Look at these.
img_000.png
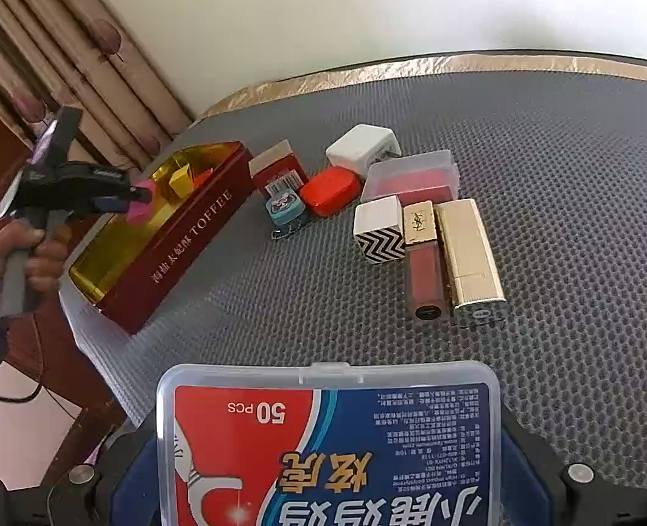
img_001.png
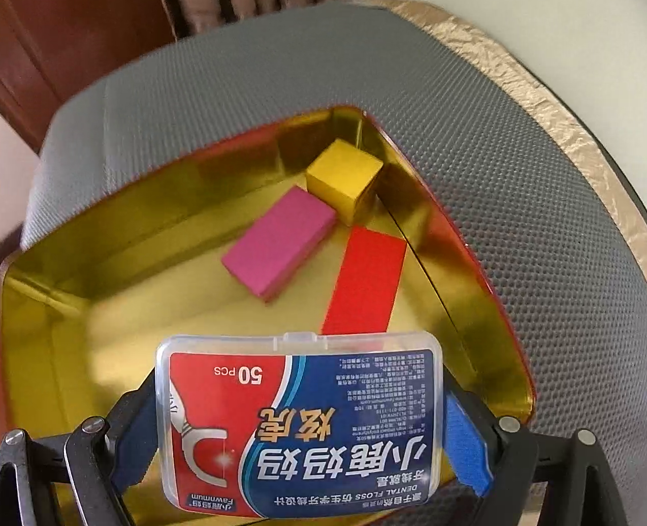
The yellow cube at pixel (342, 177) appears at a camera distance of 166 mm.
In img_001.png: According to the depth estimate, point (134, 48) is 515 mm from the camera.
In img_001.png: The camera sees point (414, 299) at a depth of 179 mm.
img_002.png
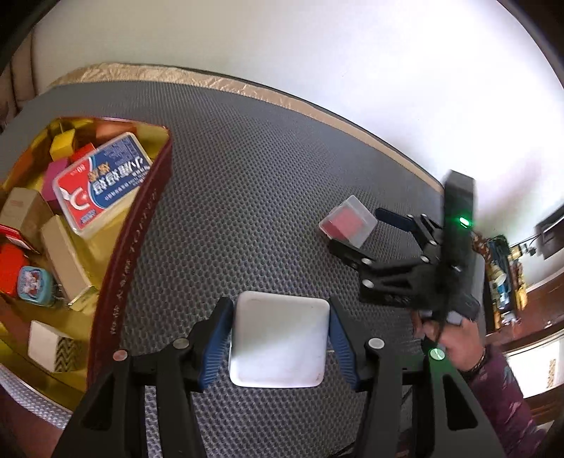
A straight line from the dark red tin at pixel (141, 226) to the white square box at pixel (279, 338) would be 142 mm long.
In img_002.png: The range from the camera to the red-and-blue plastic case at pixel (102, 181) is 134 mm.
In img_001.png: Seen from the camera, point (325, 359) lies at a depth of 88 mm.
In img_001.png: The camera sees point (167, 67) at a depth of 264 mm.
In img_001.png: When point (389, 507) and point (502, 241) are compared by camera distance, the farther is point (502, 241).
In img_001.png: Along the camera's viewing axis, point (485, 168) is 242 mm out.
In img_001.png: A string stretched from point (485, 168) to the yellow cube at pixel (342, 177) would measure 158 mm.
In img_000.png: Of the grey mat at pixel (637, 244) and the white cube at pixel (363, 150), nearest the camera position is the grey mat.
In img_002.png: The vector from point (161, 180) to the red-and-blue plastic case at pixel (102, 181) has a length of 60 mm.
